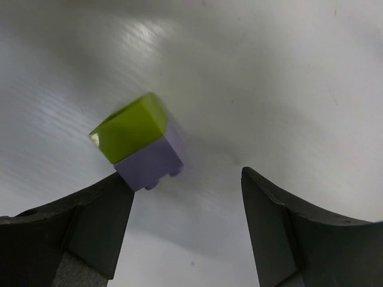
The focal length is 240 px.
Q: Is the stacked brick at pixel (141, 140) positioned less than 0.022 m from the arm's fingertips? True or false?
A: false
